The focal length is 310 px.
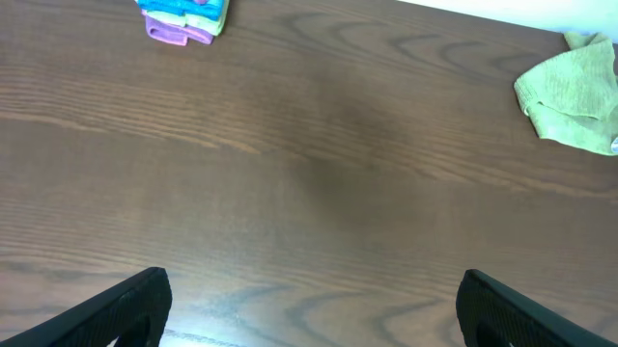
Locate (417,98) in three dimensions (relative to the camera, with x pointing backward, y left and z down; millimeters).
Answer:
(-540, -183, -129)

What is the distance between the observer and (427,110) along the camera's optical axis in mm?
535

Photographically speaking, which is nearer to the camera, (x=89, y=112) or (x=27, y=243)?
(x=27, y=243)

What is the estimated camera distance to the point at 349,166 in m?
0.484

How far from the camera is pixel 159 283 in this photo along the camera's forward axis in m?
0.090

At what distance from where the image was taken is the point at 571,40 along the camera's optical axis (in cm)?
61.8

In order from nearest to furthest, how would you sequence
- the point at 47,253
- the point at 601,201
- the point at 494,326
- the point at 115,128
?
the point at 494,326
the point at 47,253
the point at 115,128
the point at 601,201

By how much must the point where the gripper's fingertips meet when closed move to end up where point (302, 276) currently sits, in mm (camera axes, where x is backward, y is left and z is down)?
(-333, 11, 106)

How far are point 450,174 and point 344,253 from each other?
0.218 m

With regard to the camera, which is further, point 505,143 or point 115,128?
point 505,143

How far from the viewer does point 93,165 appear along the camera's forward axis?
0.432m

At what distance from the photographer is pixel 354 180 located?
0.479 m

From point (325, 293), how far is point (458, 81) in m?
0.434

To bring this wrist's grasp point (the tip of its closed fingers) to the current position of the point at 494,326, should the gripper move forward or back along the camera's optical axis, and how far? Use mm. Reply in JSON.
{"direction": "back", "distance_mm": 18}

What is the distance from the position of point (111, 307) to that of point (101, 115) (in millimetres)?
480

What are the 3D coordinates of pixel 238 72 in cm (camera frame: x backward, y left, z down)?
(-50.6, 11.9, -16.3)

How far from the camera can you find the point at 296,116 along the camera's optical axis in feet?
1.631

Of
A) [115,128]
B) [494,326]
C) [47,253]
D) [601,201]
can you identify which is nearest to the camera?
[494,326]

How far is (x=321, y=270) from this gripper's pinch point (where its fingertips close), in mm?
353

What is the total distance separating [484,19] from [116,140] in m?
0.697

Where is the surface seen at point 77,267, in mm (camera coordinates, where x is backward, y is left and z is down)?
(-393, 297, 119)

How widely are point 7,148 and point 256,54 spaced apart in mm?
375

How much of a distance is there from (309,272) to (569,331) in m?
0.389

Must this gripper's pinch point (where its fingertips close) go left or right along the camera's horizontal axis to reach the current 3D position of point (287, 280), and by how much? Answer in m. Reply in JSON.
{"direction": "left", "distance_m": 0.032}

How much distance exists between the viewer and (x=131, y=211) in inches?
16.58

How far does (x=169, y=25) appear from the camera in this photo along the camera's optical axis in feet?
1.602

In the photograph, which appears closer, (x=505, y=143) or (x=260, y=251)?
(x=260, y=251)
